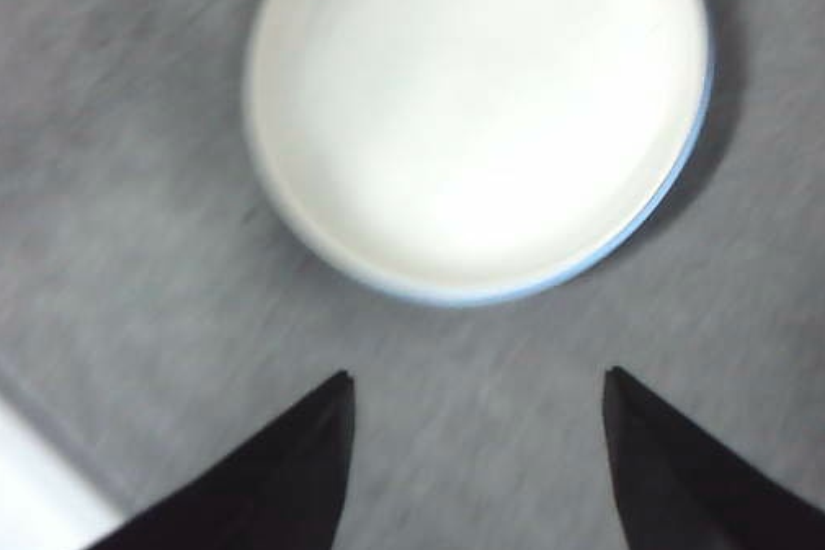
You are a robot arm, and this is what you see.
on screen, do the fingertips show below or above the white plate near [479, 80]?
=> below
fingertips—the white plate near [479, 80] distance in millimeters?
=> around 237 millimetres
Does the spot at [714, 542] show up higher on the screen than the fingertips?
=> no
